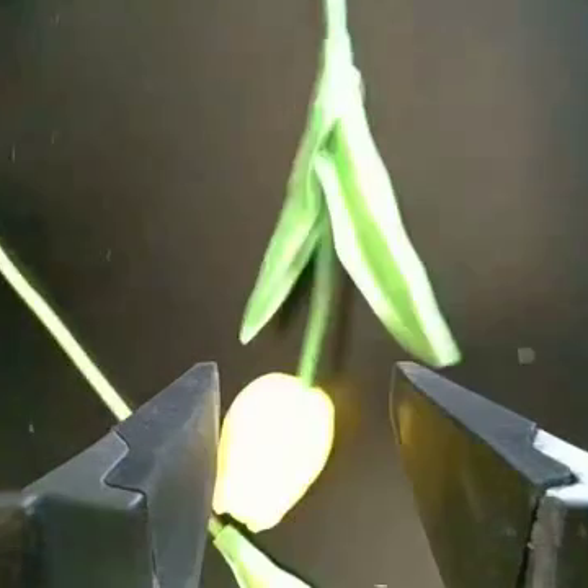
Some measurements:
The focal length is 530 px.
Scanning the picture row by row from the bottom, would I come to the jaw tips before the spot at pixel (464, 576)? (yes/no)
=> No.
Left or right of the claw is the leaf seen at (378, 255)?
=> right
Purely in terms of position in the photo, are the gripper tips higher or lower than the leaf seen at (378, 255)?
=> Lower.
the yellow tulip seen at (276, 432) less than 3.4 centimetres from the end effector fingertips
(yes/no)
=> No.
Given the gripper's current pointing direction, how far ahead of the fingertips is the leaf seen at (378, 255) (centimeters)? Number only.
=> 7.1
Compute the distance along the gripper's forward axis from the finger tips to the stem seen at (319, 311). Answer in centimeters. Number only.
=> 7.4
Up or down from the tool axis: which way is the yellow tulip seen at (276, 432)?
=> down
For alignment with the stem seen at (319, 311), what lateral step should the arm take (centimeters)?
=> 0.8 right
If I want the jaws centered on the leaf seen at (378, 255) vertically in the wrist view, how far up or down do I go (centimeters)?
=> 0.7 up
